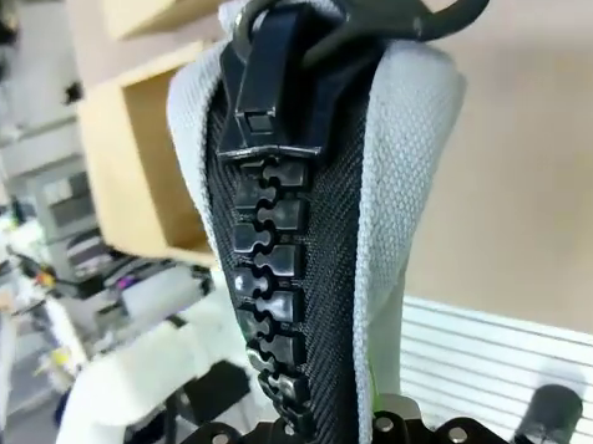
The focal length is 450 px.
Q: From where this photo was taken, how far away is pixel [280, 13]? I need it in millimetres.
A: 83 mm
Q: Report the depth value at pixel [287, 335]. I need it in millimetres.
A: 78 mm
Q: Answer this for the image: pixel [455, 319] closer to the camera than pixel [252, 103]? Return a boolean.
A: False
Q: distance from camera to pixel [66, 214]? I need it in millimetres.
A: 2300 mm
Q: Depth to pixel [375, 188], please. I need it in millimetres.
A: 80 mm
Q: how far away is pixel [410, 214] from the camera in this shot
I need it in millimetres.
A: 82 mm
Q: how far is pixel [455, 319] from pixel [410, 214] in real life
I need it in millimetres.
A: 556 mm
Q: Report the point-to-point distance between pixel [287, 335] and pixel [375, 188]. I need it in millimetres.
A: 30 mm
